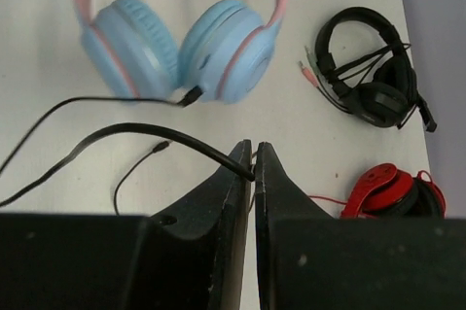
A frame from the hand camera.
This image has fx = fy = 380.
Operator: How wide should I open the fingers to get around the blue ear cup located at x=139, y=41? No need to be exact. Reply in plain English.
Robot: 0.06 metres
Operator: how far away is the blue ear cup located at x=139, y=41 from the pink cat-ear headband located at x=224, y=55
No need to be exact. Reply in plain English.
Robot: roughly 0.06 metres
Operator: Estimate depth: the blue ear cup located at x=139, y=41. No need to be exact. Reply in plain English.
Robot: I'd say 0.27 metres.
